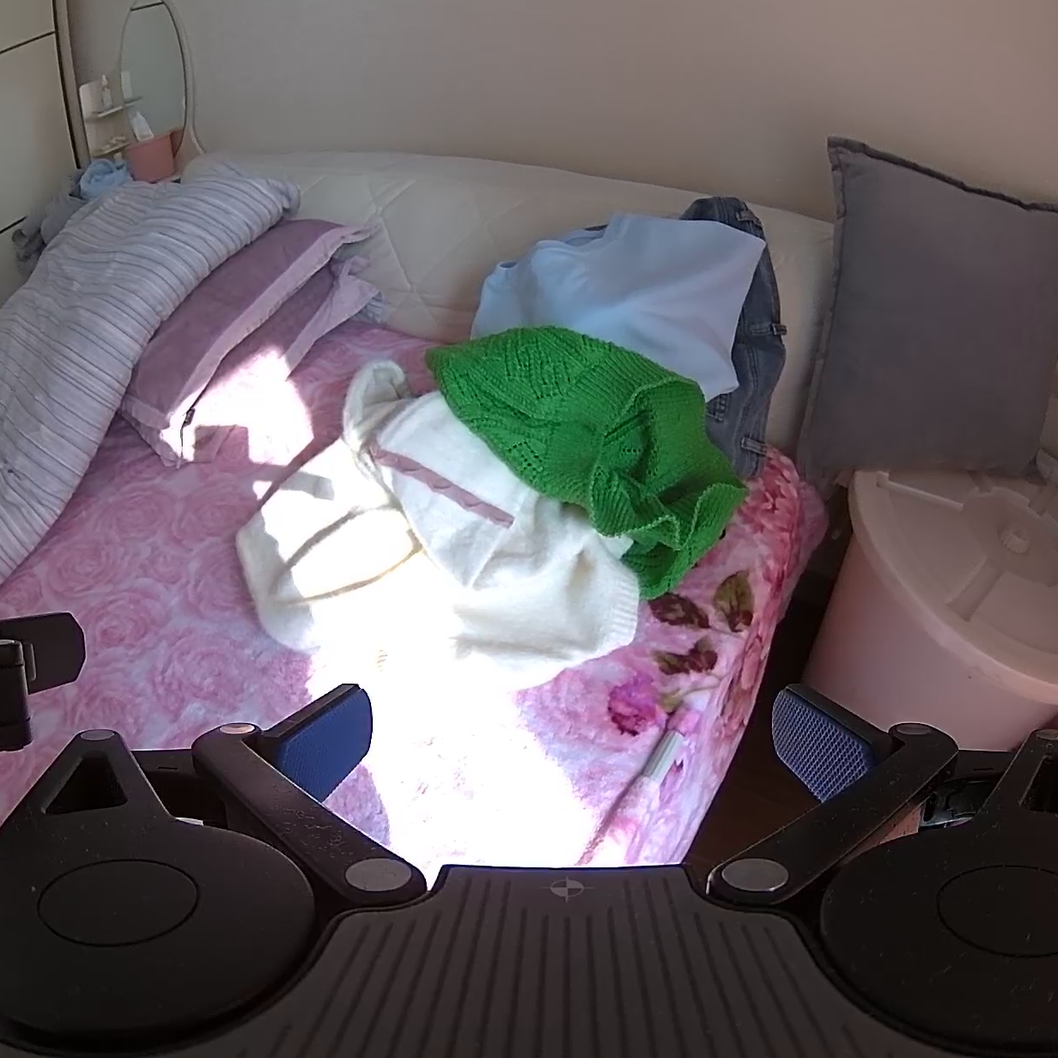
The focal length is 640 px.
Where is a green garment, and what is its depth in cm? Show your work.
Location: (598, 428)
Endpoints: (504, 332), (718, 537)
Span in pixels = sqrt((718 - 504)^2 + (537 - 332)^2) = 296 px
True span ≈ 29.6 cm
Distance = focal length * true span / span in pixels = 640 * 29.6 / 296 = 64.0 cm
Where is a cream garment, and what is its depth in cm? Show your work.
Location: (407, 551)
Endpoints: (369, 674), (516, 477)
Span in pixels = sqrt((516 - 369)^2 + (674 - 477)^2) = 246 px
True span ≈ 23.7 cm
Distance = focal length * true span / span in pixels = 640 * 23.7 / 246 = 61.7 cm
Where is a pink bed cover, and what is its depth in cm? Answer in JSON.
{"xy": [603, 765], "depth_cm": 53.0}
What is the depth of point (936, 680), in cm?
64.7
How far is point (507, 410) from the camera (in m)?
0.615
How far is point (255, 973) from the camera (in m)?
0.040
